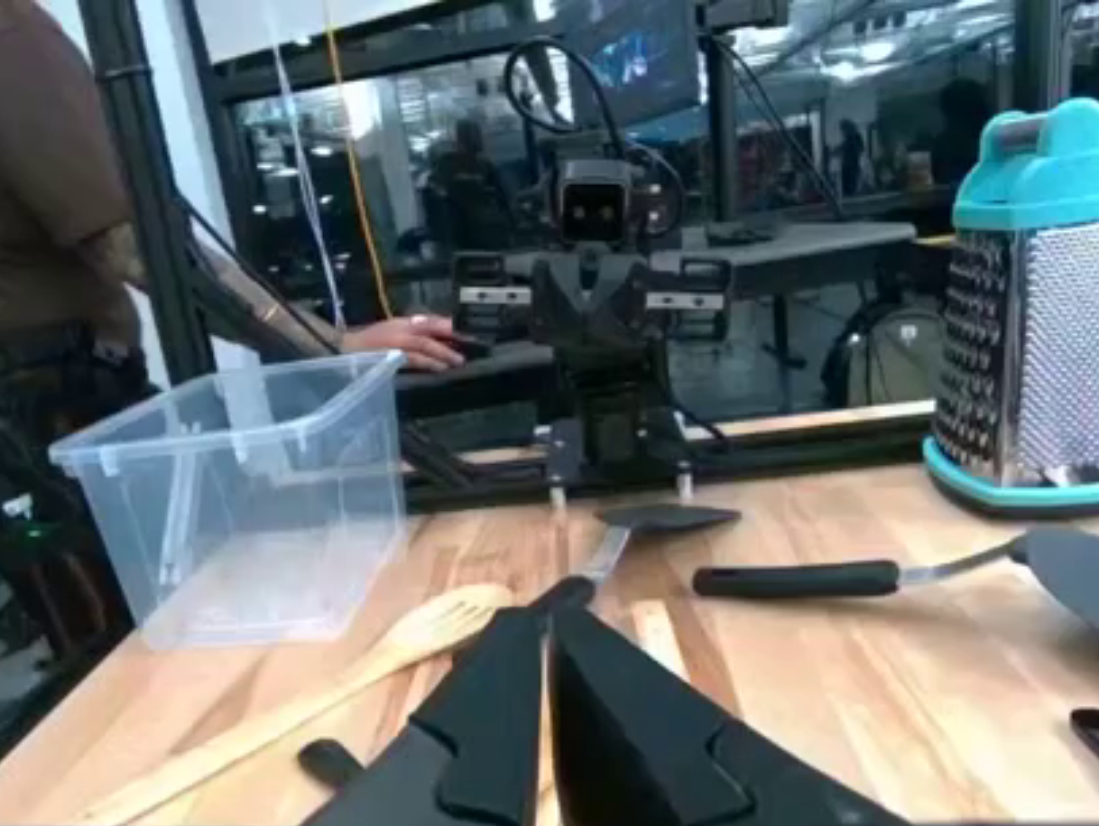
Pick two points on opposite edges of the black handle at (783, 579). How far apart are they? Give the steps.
Actual size: about 11.7 cm
Edge pixels: (694, 579), (897, 579)
Size in the image = 897 - 694 = 203 px
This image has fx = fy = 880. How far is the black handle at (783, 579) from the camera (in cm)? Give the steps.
Distance = focal length * actual size / size in the image = 880 * 11.7 / 203 = 50.7 cm
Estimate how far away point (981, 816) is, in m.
0.340
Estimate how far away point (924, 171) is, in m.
3.634
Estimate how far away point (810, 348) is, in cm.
360.5
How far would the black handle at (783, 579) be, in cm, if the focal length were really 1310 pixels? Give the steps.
Distance = focal length * actual size / size in the image = 1310 * 11.7 / 203 = 75.5 cm
